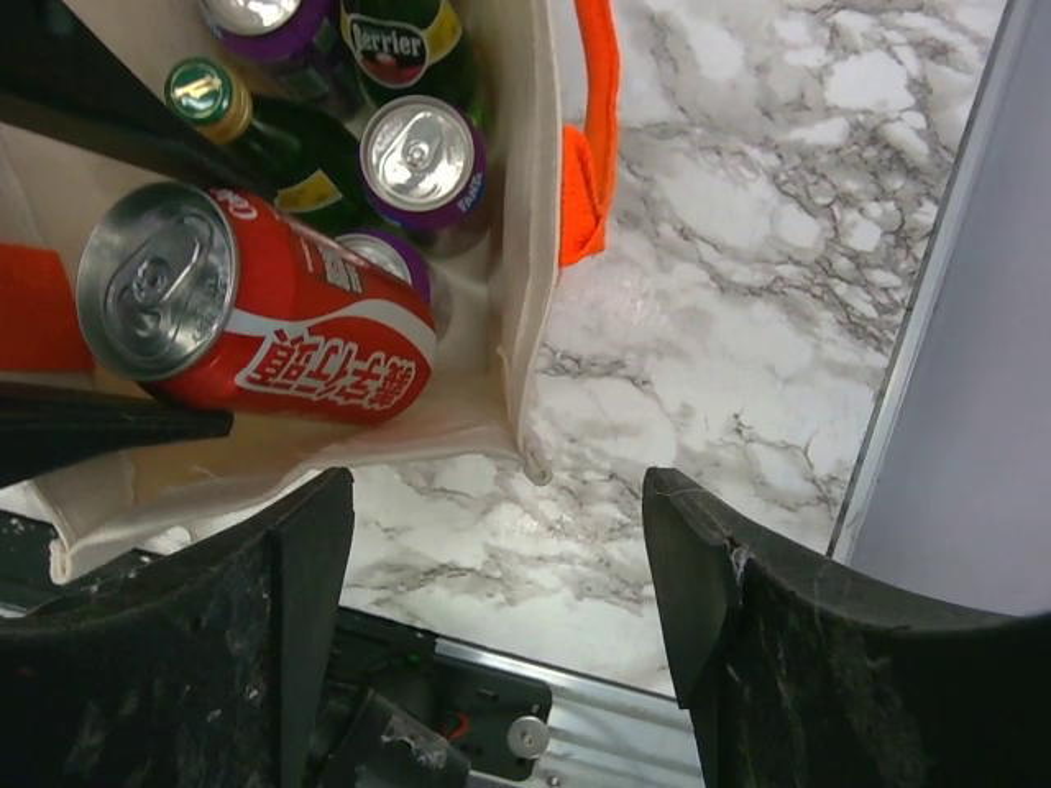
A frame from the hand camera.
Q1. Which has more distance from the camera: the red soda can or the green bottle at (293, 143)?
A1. The green bottle

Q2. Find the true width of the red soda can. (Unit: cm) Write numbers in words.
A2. Six centimetres

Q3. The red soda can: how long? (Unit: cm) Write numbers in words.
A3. Twelve centimetres

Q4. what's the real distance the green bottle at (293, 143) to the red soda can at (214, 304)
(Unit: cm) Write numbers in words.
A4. Sixteen centimetres

